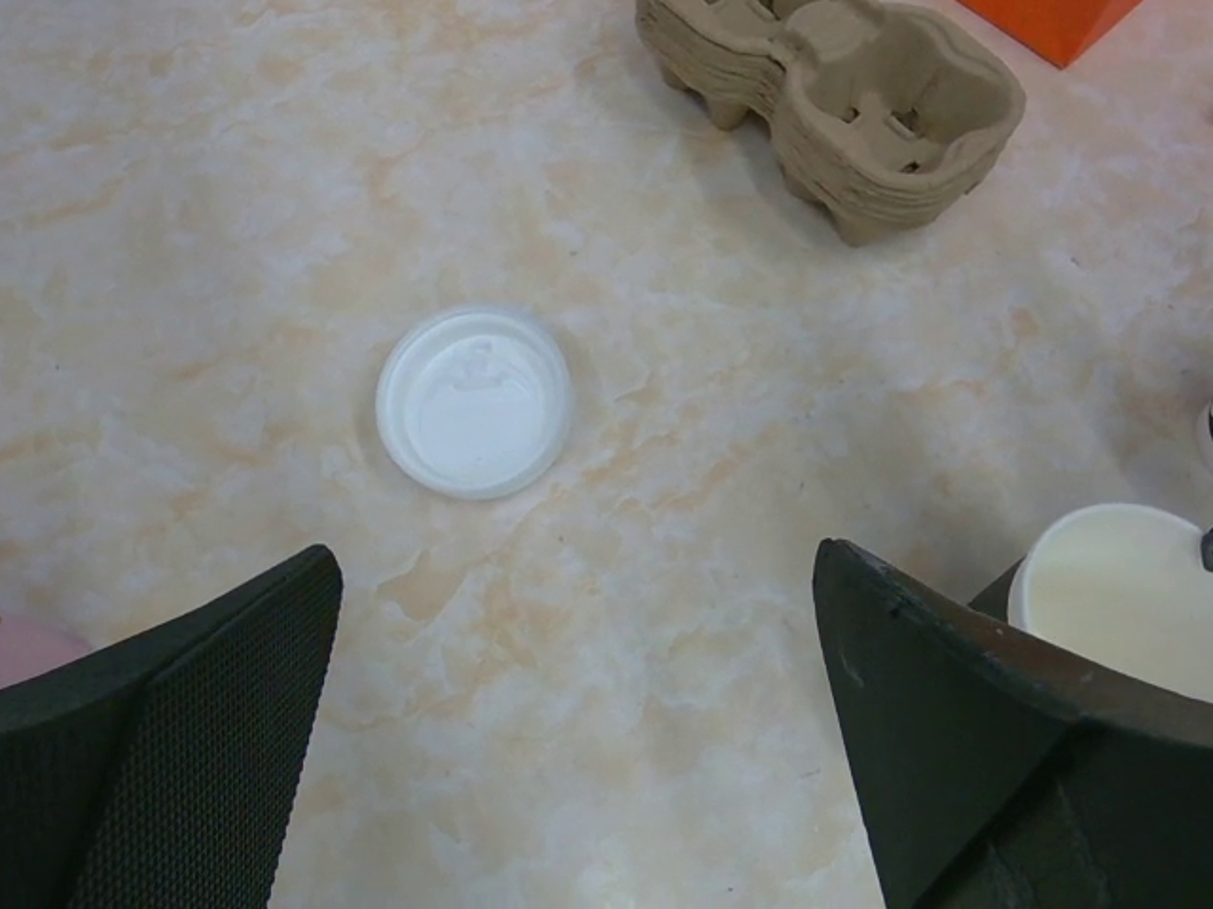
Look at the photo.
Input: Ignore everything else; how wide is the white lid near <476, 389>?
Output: roughly 4 inches
